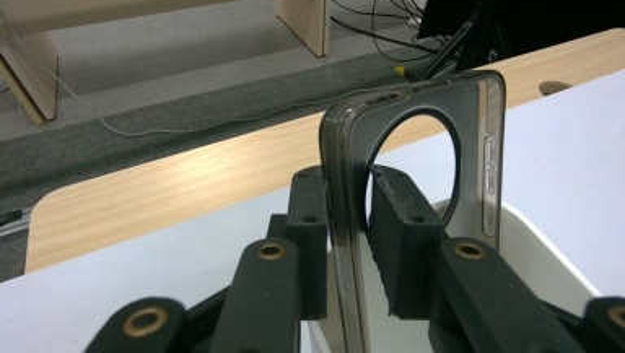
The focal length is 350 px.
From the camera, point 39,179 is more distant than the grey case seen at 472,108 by 1075 millimeters.
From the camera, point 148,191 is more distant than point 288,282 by 245 millimeters.
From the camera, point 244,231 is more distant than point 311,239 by 178 millimeters.
